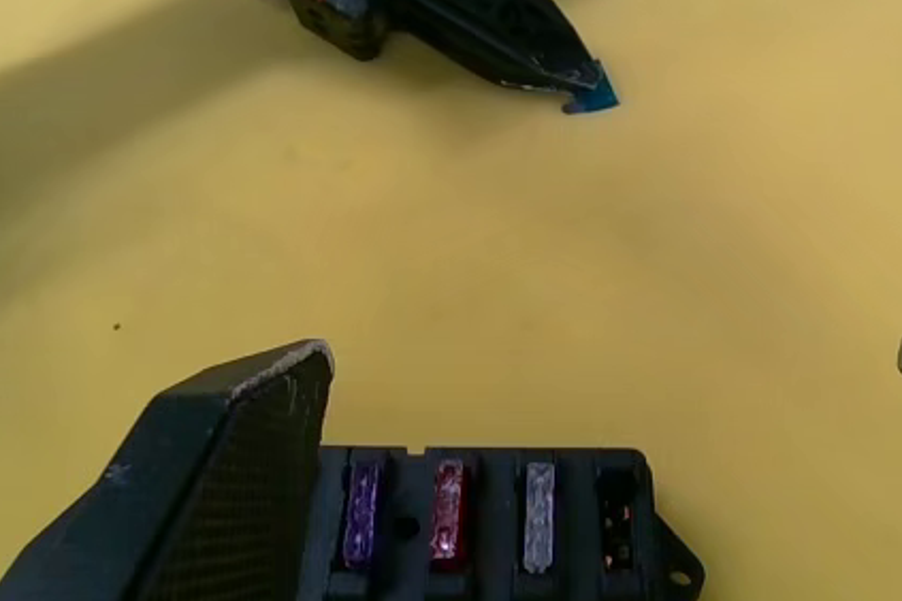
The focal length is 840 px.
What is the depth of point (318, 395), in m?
0.104
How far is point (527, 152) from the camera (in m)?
0.256
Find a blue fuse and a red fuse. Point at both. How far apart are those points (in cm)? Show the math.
Blue fuse: at (365, 472), depth ≈ 15.7 cm
Red fuse: at (451, 476), depth ≈ 15.6 cm
Difference in the image plane ≈ 1.6 cm
Depth difference = 15.7 - 15.6 = 0.1 cm
Total distance = sqrt(difference in the image plane^2 + depth difference^2) = sqrt(1.6^2 + 0.1^2) = 1.6 cm
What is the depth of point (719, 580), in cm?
17.2
